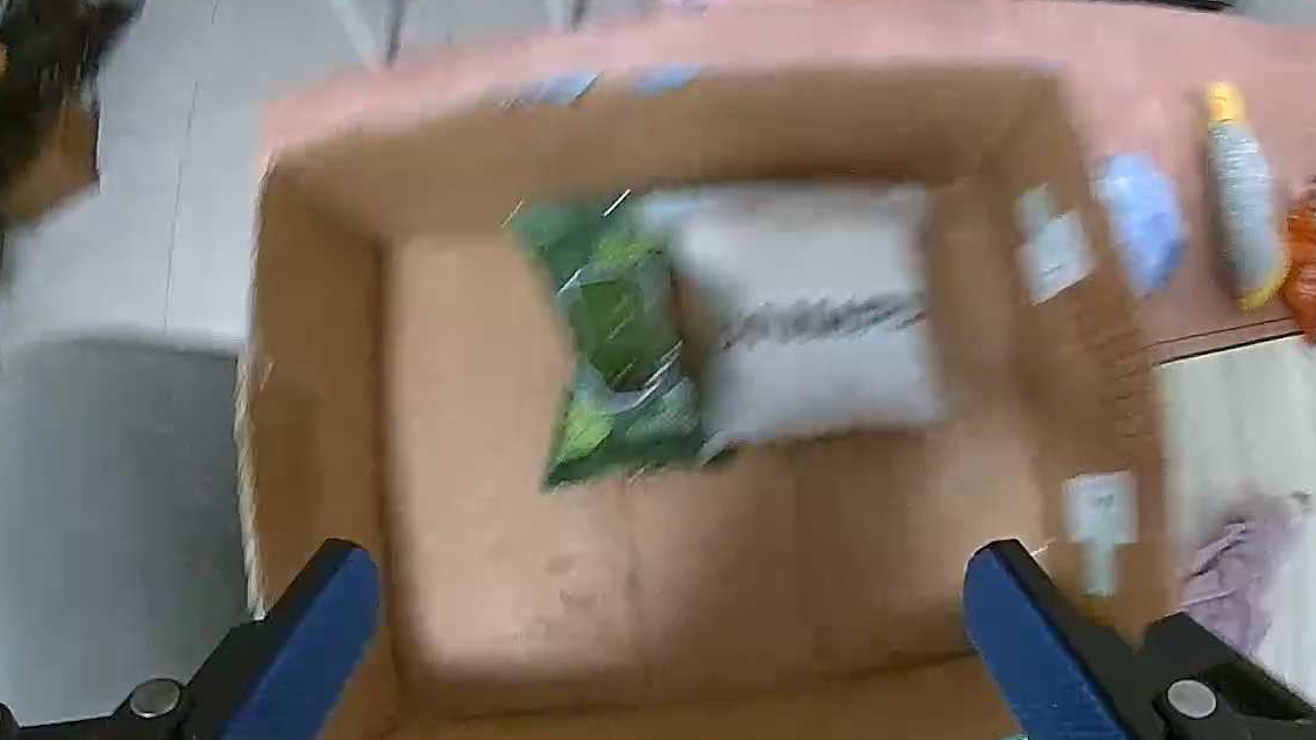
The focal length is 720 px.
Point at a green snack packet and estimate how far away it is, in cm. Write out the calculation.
Pixel: (622, 347)
Opposite edges: (596, 204), (629, 471)
Span in pixels = √((629 − 596)² + (471 − 204)²) = 269 px
Real span ≈ 11.9 cm
Distance from the camera = focal length × real span ÷ span in pixels = 720 × 11.9 ÷ 269 = 31.9 cm
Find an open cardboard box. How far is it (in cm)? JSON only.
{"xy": [310, 382], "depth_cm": 27.9}
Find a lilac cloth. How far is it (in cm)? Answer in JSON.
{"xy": [1239, 570], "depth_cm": 28.5}
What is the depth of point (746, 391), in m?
0.286
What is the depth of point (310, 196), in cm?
28.8
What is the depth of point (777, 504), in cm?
32.1
